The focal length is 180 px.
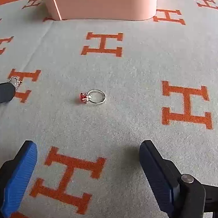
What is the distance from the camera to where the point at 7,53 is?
0.21 metres

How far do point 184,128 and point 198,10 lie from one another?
216 mm

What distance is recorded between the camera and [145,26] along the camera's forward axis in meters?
0.21

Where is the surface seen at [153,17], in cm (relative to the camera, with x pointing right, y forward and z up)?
(6.6, 21.7, 12.6)

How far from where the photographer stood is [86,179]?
0.12 meters

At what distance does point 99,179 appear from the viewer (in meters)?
0.12

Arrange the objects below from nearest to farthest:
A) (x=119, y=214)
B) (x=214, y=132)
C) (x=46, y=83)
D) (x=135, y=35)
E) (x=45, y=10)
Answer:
(x=119, y=214) → (x=214, y=132) → (x=46, y=83) → (x=135, y=35) → (x=45, y=10)

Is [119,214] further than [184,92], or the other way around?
[184,92]

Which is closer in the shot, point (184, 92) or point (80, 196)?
point (80, 196)

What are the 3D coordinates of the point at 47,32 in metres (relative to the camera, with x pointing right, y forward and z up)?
(-0.087, 0.225, 0.112)

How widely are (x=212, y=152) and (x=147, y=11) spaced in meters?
0.19

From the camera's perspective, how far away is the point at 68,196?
0.12 m

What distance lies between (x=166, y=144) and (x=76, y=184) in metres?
0.07

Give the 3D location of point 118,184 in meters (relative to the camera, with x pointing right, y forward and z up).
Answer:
(0.008, 0.117, -0.054)

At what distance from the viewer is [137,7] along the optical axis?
0.20m

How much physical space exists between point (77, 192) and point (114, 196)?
2.7 centimetres

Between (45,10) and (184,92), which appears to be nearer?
(184,92)

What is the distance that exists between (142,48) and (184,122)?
0.10 metres

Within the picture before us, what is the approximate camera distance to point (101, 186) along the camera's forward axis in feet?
0.39

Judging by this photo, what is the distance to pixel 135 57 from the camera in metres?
0.18

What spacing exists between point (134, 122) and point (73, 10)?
0.18 meters

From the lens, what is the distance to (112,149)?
0.13 meters

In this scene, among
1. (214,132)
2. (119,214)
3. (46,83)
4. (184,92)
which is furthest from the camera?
(46,83)
